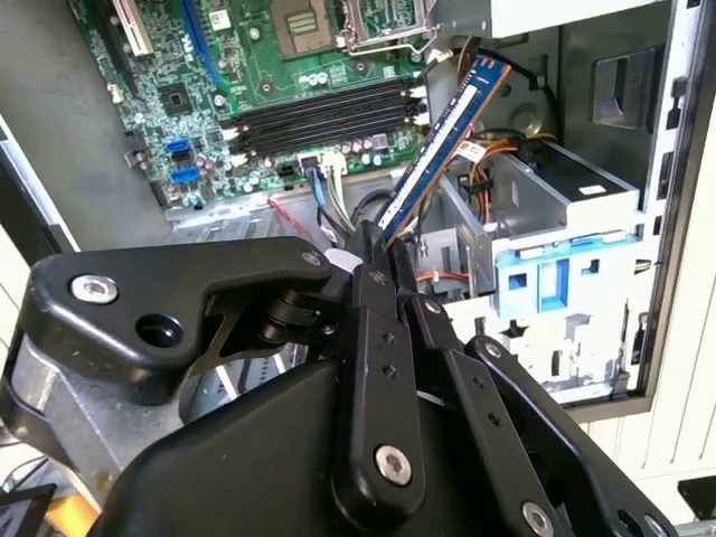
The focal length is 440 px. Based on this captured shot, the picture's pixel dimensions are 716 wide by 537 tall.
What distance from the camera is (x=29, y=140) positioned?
244 mm

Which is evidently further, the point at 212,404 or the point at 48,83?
the point at 212,404

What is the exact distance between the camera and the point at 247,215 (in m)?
0.394

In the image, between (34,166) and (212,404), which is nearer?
(34,166)

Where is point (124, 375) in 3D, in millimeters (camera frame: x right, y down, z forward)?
(-33, 15, 63)

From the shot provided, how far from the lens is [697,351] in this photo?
1.788 ft

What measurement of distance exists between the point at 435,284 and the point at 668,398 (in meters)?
0.420

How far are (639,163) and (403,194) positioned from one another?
18.1cm

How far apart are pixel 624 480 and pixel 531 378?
0.029 m

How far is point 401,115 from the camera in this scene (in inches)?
13.92

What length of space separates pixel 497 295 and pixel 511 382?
0.557 feet

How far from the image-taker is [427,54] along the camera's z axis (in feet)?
1.108

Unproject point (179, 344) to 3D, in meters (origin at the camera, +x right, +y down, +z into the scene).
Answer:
(-0.027, 0.012, 0.067)

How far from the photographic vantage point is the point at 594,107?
228 millimetres

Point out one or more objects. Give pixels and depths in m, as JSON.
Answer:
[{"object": "green motherboard", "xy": [201, 67], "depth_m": 0.335}]

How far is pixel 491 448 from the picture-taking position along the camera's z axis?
0.247 ft

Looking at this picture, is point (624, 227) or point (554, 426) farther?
point (624, 227)

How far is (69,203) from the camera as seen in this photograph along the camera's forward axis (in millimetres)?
265
